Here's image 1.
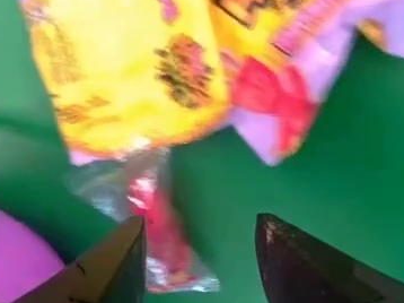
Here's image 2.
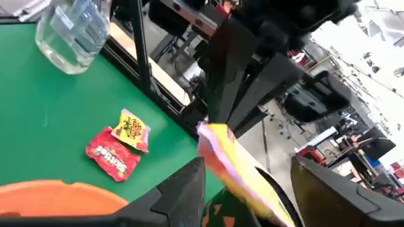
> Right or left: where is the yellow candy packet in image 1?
left
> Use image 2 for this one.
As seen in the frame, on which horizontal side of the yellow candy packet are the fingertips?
right
